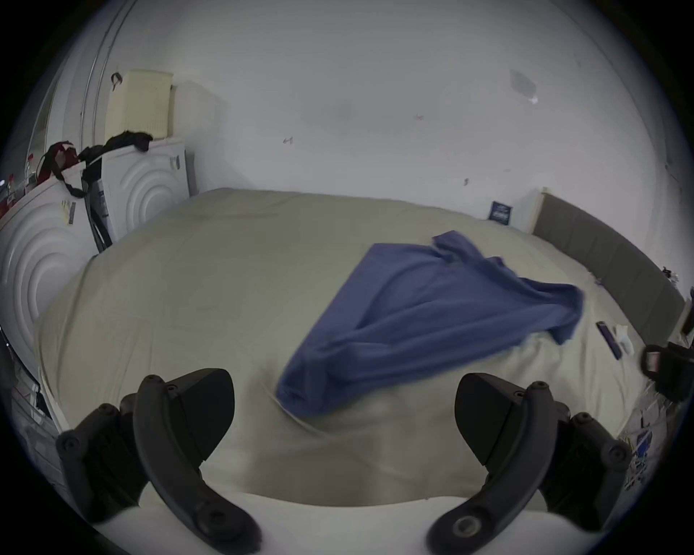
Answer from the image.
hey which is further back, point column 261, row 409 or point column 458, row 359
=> point column 458, row 359
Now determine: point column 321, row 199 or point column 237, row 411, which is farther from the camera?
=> point column 321, row 199
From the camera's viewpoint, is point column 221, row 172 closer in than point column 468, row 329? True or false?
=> false
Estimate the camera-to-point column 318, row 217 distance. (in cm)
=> approx. 59.4 cm
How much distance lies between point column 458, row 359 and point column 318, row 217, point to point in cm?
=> approx. 52.2 cm
